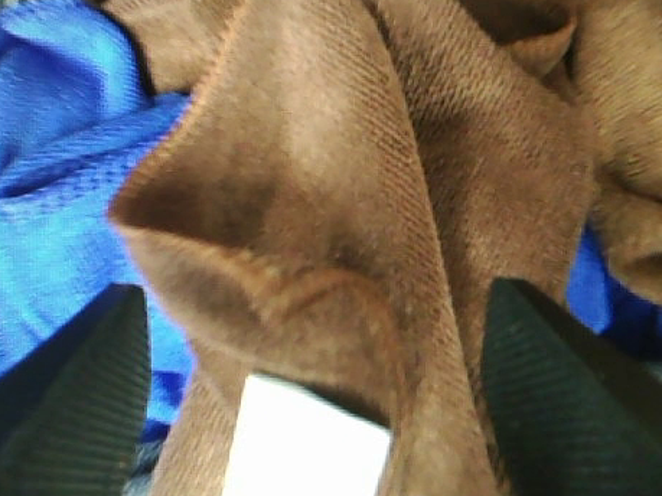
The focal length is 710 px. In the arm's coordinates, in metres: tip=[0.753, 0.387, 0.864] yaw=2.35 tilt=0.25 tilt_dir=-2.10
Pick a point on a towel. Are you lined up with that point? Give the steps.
Towel: at (403, 120)
Spot straight below the gripper: (313, 329)
Error right in the picture ≈ 0.017 m
Error up in the picture ≈ 0.034 m
Picture right, in the arm's axes = (cos(yaw), sin(yaw)) = (cos(2.35), sin(2.35)) = (-0.703, 0.711)
Picture up, in the arm's axes = (-sin(yaw), cos(yaw)) = (-0.711, -0.703)
Move = error right × picture right + error up × picture up = 0.017 × (-0.703, 0.711) + 0.034 × (-0.711, -0.703) = (-0.036, -0.012) m
Goal = tip + move = (0.753, 0.387) + (-0.036, -0.012) = (0.717, 0.375) m
Length of the move = √((-0.036)² + (-0.012)²) = 0.038 m
Lined up (within 0.02 m)? 0.038 ≥ 0.02, so no
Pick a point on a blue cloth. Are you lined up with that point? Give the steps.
Blue cloth: at (29, 222)
Spot straight below the gripper: (313, 329)
Error right in the picture ≈ -0.066 m
Error up in the picture ≈ 0.007 m
Picture right, in the arm's axes = (cos(yaw), sin(yaw)) = (cos(2.35), sin(2.35)) = (-0.703, 0.711)
Picture up, in the arm's axes = (-sin(yaw), cos(yaw)) = (-0.711, -0.703)
Move = error right × picture right + error up × picture up = -0.066 × (-0.703, 0.711) + 0.007 × (-0.711, -0.703) = (0.041, -0.052) m
Goal = tip + move = (0.753, 0.387) + (0.041, -0.052) = (0.794, 0.335) m
Length of the move = √(0.041² + (-0.052)²) = 0.066 m
Lined up (within 0.02 m)? 0.066 ≥ 0.02, so no
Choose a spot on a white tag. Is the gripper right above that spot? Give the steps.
White tag: at (303, 459)
Spot straight below the gripper: (313, 329)
Error right in the picture ≈ -0.001 m
Error up in the picture ≈ -0.028 m
Picture right, in the arm's axes = (cos(yaw), sin(yaw)) = (cos(2.35), sin(2.35)) = (-0.703, 0.711)
Picture up, in the arm's axes = (-sin(yaw), cos(yaw)) = (-0.711, -0.703)
Move = error right × picture right + error up × picture up = -0.001 × (-0.703, 0.711) + (-0.028) × (-0.711, -0.703) = (0.021, 0.019) m
Goal = tip + move = (0.753, 0.387) + (0.021, 0.019) = (0.774, 0.406) m
Length of the move = √(0.021² + 0.019²) = 0.028 m
Lined up (within 0.02 m)? 0.028 ≥ 0.02, so no
